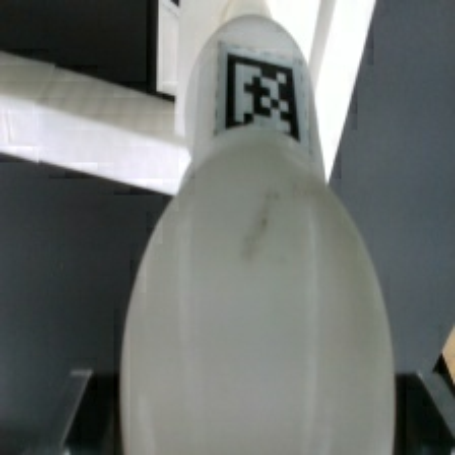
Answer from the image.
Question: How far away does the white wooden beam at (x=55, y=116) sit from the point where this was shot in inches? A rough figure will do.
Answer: 7 inches

